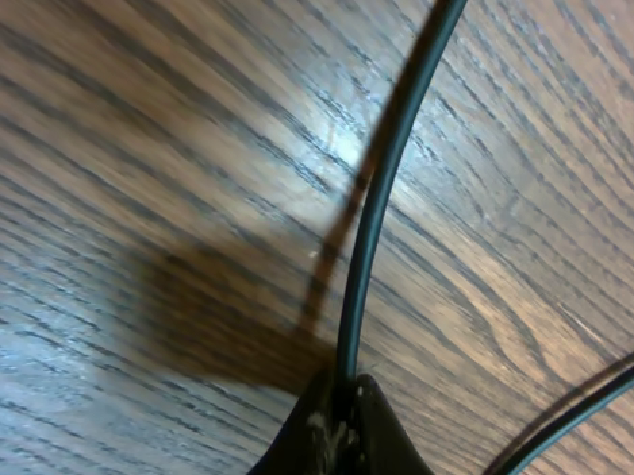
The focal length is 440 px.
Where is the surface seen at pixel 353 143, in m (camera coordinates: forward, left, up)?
(0.085, -0.007, 0.018)

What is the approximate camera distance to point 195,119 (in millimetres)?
79

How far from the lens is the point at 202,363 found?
0.305 feet

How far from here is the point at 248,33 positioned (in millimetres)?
76

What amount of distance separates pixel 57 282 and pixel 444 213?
0.077 metres

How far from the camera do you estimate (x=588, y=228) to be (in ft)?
0.339

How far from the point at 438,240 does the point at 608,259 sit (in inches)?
1.98

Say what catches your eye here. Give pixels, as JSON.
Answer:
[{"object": "cable", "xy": [369, 238]}]

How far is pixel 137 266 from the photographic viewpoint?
0.277 feet

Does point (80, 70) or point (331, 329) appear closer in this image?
point (80, 70)

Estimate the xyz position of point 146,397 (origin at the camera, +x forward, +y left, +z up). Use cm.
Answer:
(9.3, 3.5, -3.3)

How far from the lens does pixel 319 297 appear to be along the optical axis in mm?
93

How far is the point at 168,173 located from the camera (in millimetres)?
81

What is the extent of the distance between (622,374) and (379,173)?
10.0 centimetres

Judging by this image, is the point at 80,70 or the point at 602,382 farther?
the point at 602,382

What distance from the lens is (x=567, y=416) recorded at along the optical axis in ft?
0.392

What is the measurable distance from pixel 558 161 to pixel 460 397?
64 mm

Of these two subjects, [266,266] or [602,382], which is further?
[602,382]
